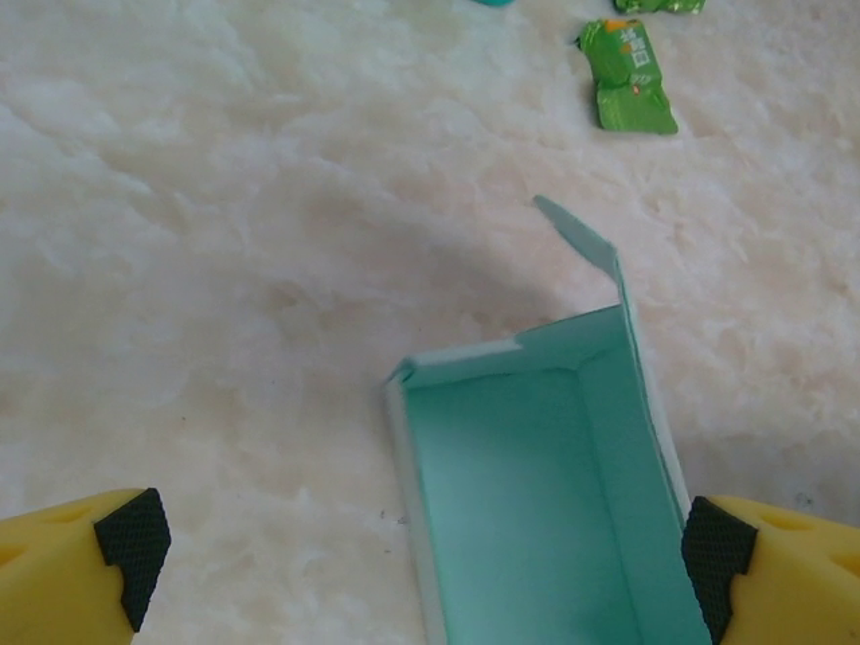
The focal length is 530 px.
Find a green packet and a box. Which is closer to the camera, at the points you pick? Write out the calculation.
Green packet: pixel (616, 46), depth ~ 32.3 cm
Box: pixel (539, 470), depth ~ 24.8 cm
Comparison: 24.8 < 32.3
Closer to the camera: box
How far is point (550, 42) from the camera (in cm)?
33.5
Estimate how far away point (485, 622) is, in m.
0.221
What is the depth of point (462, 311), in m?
0.262
